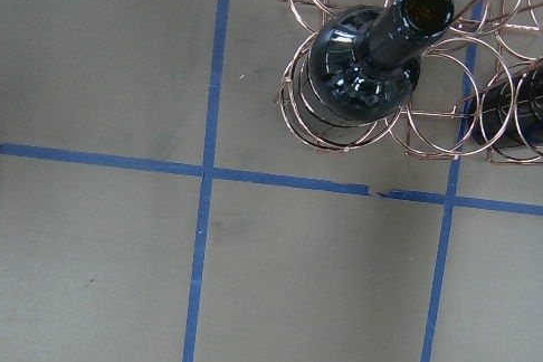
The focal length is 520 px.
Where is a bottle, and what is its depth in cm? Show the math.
Position in the image: (358, 76)
Edges: (355, 6), (398, 108)
Apparent size = sqrt((398 - 355)**2 + (108 - 6)**2) = 111 px
Real size ~ 6.7 cm
Distance from the camera = focal length * real size / apparent size = 520 * 6.7 / 111 = 31.4 cm
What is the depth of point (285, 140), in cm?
48.1
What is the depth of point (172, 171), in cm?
46.8
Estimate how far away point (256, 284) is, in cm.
49.4
